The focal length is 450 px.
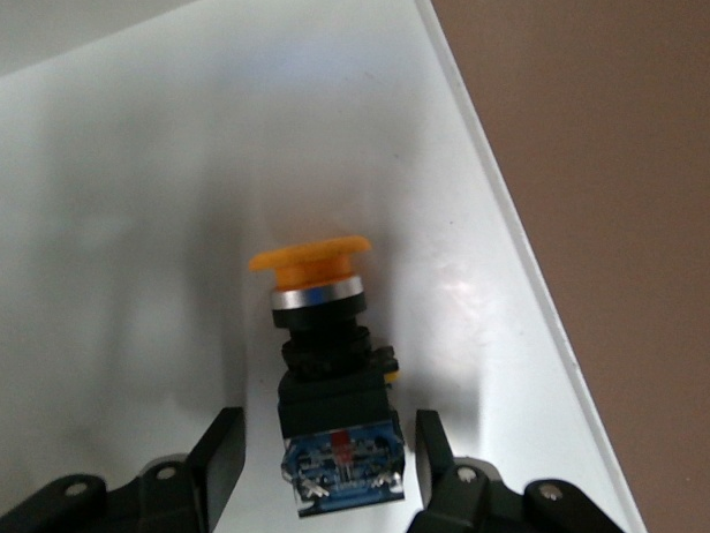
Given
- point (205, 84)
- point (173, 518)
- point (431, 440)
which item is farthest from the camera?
point (205, 84)

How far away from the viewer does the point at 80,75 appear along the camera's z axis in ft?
0.524

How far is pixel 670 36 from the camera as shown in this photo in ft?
0.567

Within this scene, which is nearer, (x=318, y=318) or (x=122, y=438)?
(x=318, y=318)

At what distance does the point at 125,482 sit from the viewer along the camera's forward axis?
0.174 m

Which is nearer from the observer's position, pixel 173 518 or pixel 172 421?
pixel 173 518

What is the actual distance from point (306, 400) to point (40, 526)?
7.2 cm

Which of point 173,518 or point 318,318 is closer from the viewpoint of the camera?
point 173,518

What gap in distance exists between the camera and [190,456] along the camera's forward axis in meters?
0.125

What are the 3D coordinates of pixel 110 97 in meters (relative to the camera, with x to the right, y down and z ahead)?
(-0.088, -0.061, 0.160)

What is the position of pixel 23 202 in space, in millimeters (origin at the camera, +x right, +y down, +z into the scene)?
(-123, -24, 167)

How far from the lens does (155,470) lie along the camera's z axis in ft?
0.382

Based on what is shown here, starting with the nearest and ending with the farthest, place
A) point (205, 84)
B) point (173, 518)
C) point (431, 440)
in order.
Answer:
point (173, 518) < point (431, 440) < point (205, 84)

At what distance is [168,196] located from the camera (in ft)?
0.541

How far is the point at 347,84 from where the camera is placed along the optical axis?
0.158 m

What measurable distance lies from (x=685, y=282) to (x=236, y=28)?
0.644 feet

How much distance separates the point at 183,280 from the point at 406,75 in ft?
0.363

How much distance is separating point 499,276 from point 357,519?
0.353 ft

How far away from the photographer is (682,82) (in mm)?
172

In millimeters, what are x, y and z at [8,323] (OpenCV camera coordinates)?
(-133, 22, 171)

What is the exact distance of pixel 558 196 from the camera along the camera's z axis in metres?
0.176

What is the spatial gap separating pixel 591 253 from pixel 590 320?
0.027 meters

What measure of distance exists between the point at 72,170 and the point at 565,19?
0.651ft
